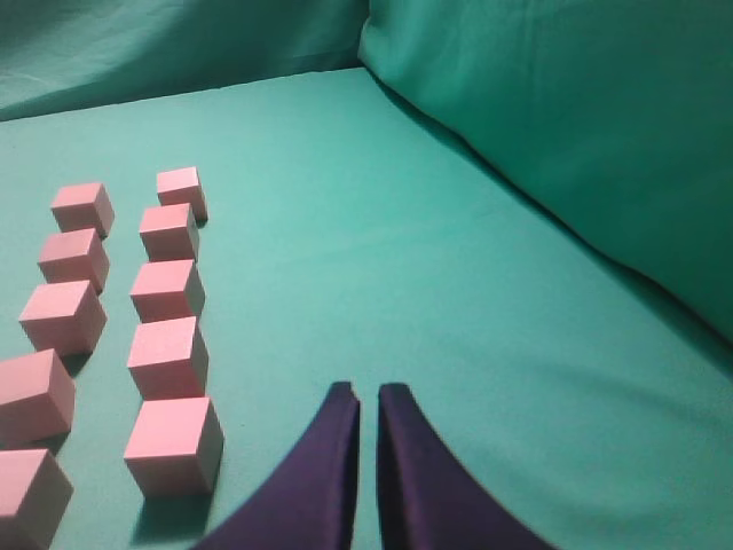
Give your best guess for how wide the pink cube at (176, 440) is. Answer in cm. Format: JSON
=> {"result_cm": 4.1}
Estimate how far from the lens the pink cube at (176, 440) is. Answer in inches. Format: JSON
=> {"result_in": 9.0}
